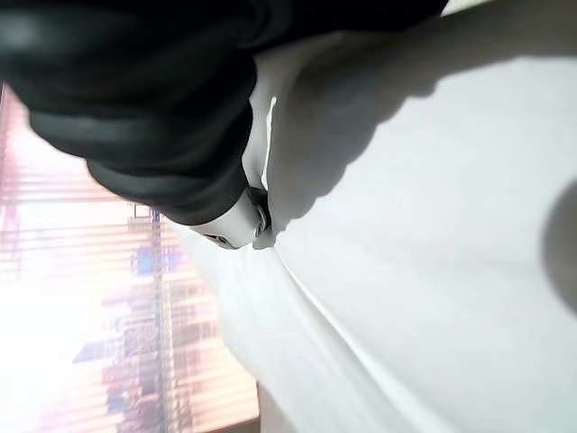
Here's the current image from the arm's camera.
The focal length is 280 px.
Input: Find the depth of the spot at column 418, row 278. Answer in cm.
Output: 8.4
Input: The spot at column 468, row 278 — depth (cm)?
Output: 7.6
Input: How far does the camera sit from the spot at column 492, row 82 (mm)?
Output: 69
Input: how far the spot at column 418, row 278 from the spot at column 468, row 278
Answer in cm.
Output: 1.2
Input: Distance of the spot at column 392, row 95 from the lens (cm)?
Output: 8.4
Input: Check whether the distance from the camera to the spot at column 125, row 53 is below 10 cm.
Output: yep
